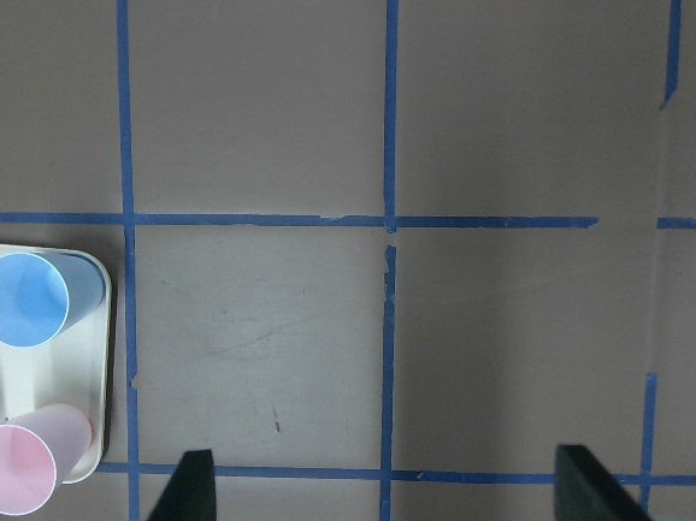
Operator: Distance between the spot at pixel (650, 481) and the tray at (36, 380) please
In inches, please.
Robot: Around 23.1 inches.
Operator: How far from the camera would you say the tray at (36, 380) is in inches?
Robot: Estimated at 20.7 inches.
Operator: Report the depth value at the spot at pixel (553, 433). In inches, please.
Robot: The spot at pixel (553, 433) sits about 20.6 inches away.
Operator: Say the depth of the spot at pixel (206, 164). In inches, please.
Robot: I'd say 19.9 inches.
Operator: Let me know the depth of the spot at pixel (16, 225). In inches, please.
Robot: It's roughly 20.3 inches from the lens.
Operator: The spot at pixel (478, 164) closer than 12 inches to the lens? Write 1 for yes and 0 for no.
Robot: 0
